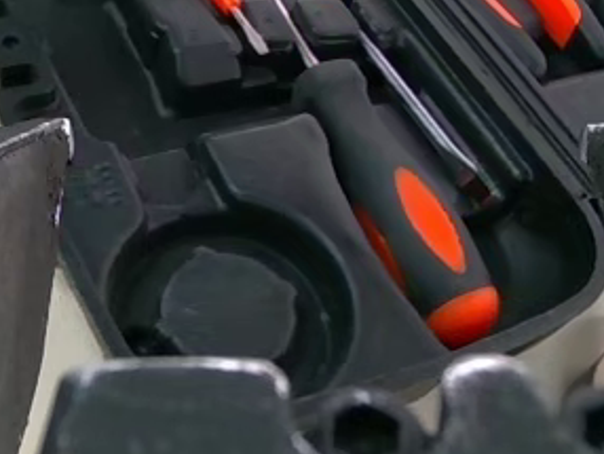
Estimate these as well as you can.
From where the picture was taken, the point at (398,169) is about 0.23 m away.
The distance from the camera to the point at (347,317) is 0.20 m.
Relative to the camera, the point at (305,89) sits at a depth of 0.24 m.
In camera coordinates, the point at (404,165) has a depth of 0.23 m.
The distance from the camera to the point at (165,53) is 0.24 m.
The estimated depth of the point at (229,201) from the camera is 0.22 m.
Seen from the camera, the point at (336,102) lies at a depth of 0.24 m.
